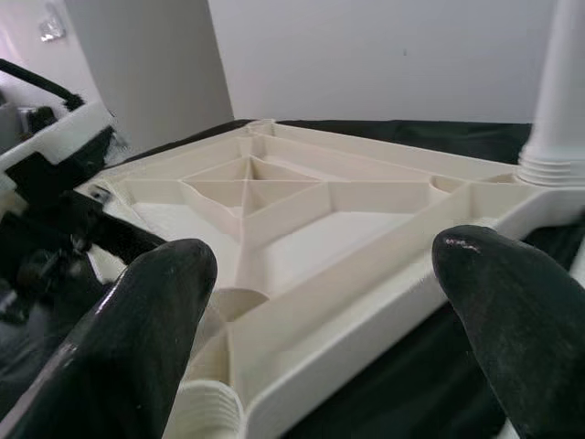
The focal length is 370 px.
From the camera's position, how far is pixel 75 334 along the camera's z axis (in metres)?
0.060

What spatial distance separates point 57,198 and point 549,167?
0.301m

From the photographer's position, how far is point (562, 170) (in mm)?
251

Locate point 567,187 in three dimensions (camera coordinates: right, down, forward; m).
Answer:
(0.187, -0.019, 0.251)

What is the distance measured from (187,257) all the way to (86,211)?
0.455ft

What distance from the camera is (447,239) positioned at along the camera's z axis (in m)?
0.096

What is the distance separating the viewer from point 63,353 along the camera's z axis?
0.057m

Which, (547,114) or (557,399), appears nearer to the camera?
(557,399)

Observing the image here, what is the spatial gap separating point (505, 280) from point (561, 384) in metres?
0.018

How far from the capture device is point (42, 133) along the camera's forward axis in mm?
156

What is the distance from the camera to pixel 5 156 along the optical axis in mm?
155

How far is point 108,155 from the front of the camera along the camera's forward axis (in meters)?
0.176

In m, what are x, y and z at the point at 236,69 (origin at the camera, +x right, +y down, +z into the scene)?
(-0.131, -0.336, 0.858)

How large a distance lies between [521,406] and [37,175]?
0.616ft

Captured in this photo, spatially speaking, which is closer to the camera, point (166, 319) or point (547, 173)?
point (166, 319)

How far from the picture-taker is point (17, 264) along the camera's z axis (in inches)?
6.99

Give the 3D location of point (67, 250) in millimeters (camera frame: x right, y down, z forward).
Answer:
(-114, 18, 187)

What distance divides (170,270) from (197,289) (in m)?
0.016

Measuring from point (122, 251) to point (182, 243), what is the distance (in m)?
0.145

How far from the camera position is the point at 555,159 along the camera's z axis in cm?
25.4
